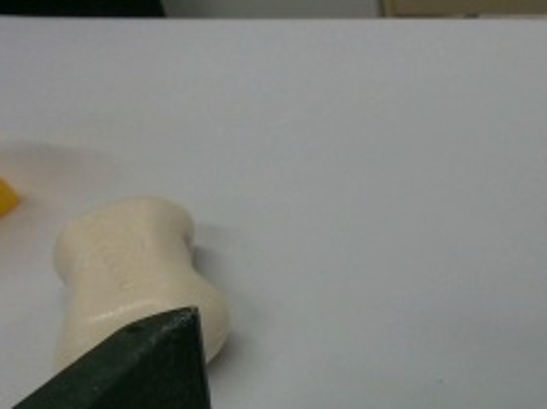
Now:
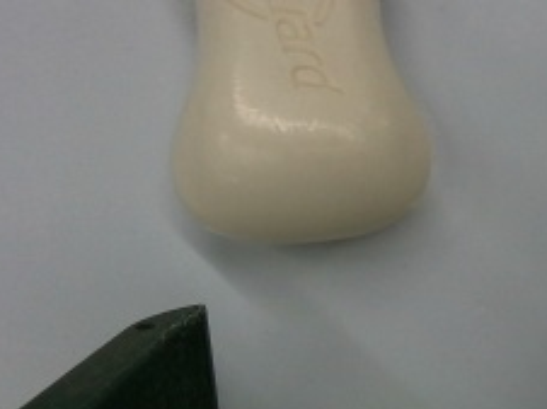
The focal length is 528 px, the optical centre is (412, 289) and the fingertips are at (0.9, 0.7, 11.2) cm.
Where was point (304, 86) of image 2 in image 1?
[127, 289]
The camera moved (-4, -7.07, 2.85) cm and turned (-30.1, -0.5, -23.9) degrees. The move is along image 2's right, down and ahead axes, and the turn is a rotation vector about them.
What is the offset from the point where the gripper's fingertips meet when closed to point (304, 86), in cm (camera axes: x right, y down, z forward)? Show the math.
Same point in image 1: (127, 289)
Lens distortion: small
Without the rotation = (127, 289) rotated by (30.1, 0.5, 23.9) degrees = (165, -161)
Parallax in y = -161 - 86 = -247 px
Pixels from centre = -161 - 289 = -450 px
Depth = (focal length × move down - pixels from centre × move ahead) / parallax = (528 × (-7.07) - (-450) × 2.85) / (-247) = (-3732.96 - (-1282.5)) / (-247) = -2450.46 / (-247) = 9.9 cm
Right of the camera = (x - centre x) × depth / focal length = (304 - 412) × 9.9 / 528 = -2.0 cm
Down from the camera = (y - centre y) × depth / focal length = (86 - 289) × 9.9 / 528 = -3.8 cm
Offset = (right, down, depth) - fingertips = (-2.0, -3.8, 9.9) - (0.9, 0.7, 11.2) = (-2.9, -4.5, -1.3) cm
Would closing now pinch that exact spot? no
